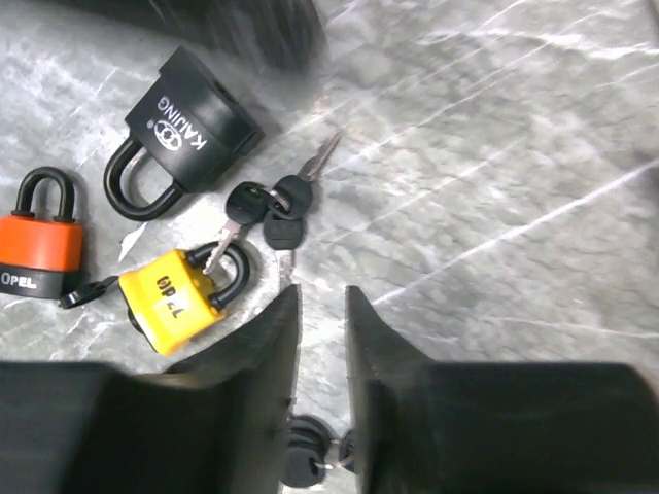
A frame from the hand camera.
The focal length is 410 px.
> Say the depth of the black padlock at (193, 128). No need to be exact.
about 8 inches
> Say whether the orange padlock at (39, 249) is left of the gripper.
yes
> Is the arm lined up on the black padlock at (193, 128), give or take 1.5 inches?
no
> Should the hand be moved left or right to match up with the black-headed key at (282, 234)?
left
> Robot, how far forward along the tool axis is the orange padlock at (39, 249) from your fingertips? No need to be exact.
about 2 inches
